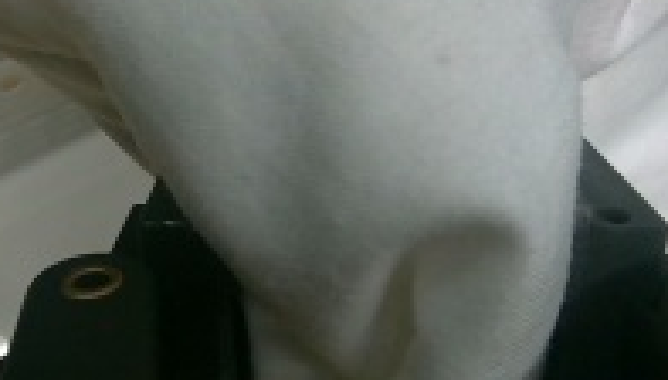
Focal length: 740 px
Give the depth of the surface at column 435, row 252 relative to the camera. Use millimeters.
Approximately 66 millimeters
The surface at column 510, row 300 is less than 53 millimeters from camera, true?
No
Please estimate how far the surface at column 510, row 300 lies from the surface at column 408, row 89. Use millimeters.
Approximately 21 millimeters
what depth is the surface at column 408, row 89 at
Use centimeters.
Approximately 6.1 centimeters
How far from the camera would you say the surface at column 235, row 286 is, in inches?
Approximately 3.3 inches
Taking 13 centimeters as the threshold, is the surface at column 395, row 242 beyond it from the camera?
No
